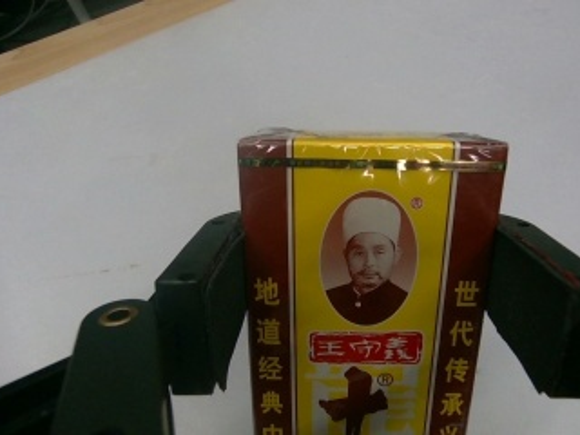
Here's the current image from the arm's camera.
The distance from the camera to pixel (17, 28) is 138.7 centimetres.
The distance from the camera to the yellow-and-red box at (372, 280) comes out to 8.7 centimetres.
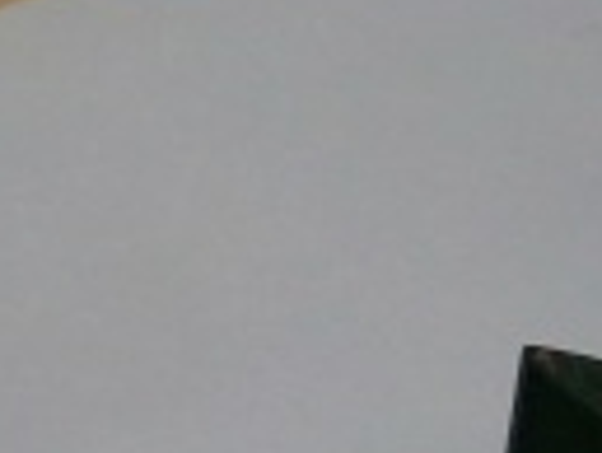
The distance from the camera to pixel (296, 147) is 37.5 centimetres.
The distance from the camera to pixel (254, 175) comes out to 36.1 centimetres.
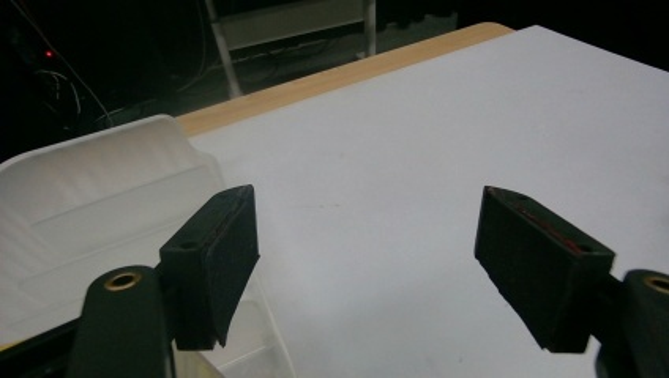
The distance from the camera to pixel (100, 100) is 145.1 centimetres.
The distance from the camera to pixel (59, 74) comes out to 129.9 centimetres.
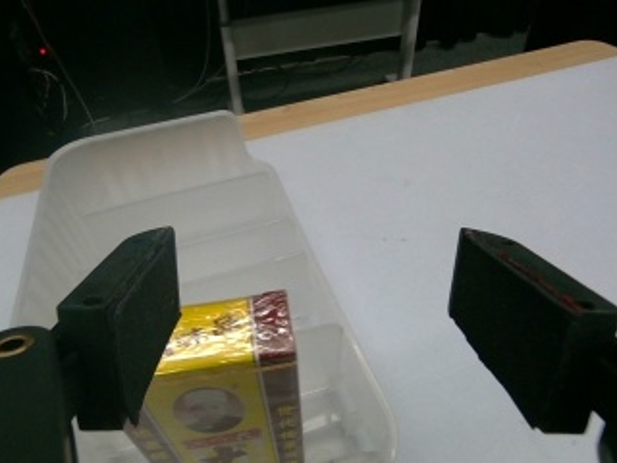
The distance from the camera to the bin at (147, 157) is 28.2 centimetres.
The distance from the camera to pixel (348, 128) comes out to 43.3 centimetres.
